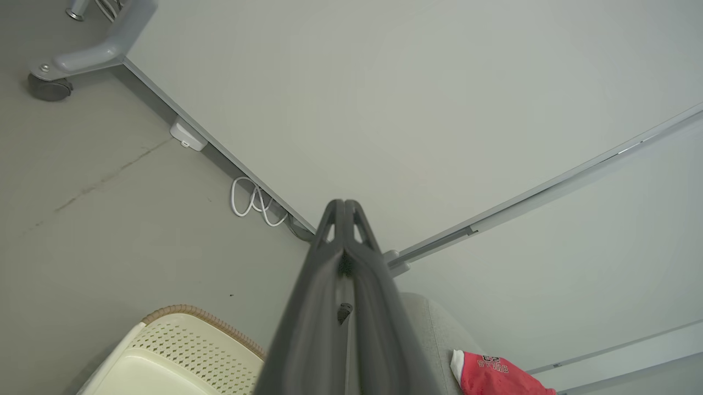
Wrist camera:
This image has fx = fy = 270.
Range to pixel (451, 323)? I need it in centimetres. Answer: 68.0
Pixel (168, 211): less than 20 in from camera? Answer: no
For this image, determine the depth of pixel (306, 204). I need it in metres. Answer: 0.845
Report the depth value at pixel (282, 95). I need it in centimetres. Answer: 65.9
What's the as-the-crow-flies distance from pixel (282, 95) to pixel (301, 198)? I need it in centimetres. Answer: 31.4
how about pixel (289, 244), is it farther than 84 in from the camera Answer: no
